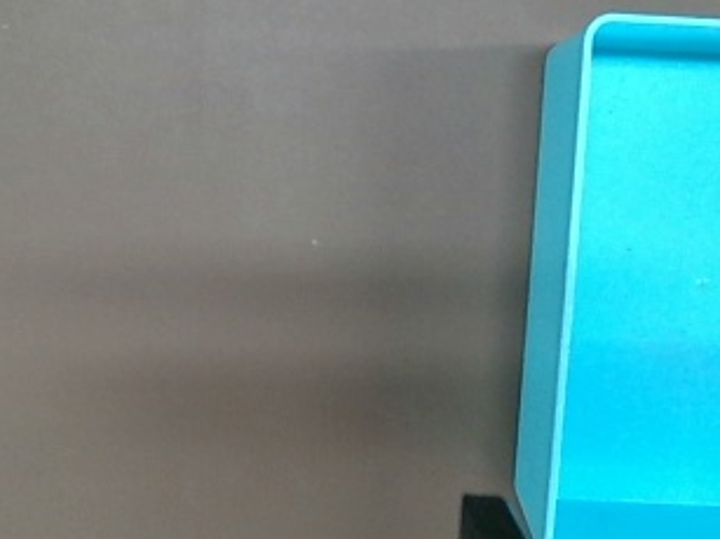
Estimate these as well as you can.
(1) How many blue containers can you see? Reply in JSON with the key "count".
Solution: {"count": 1}
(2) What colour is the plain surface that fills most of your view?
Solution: Greyish brown
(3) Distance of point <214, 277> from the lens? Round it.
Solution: About 0.59 m
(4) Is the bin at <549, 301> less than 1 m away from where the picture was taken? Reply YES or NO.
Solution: YES
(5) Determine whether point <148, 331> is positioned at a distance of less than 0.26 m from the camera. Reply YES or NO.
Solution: NO
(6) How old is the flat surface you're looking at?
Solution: Can't tell from a photo
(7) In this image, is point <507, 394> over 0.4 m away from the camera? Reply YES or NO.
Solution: YES
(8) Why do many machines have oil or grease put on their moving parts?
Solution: It reduces friction, so the parts move smoothly and wear out more slowly.
